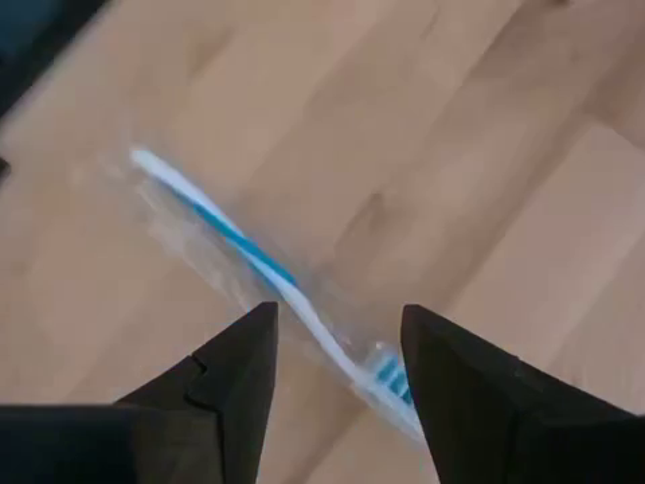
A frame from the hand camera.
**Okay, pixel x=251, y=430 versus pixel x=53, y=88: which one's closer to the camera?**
pixel x=251, y=430

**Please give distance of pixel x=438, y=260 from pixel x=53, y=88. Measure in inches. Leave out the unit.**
7.0

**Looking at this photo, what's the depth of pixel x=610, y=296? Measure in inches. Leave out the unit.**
6.5

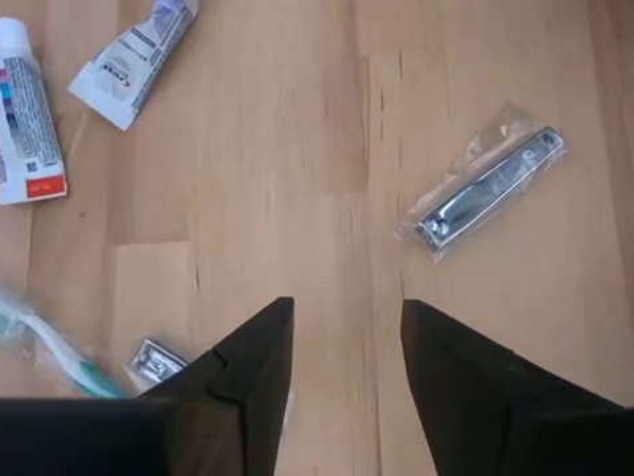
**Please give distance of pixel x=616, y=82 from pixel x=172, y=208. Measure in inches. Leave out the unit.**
8.8

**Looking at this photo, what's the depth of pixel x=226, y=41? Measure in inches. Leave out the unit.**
9.2

